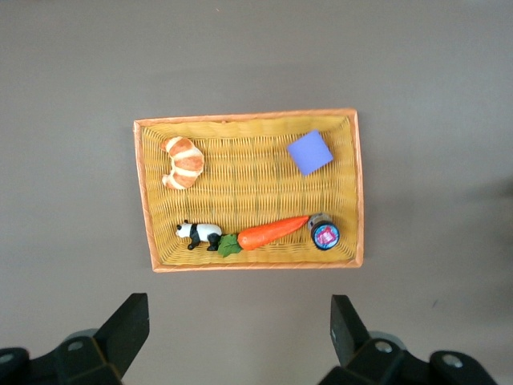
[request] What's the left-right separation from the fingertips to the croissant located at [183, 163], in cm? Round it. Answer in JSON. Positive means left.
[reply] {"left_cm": 13}
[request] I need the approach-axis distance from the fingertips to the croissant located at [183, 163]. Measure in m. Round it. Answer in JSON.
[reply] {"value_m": 0.41}
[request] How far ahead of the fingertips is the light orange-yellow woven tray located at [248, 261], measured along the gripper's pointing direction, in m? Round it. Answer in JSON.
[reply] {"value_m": 0.42}
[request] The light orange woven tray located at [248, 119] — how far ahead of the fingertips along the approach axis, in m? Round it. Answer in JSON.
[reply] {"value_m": 0.40}
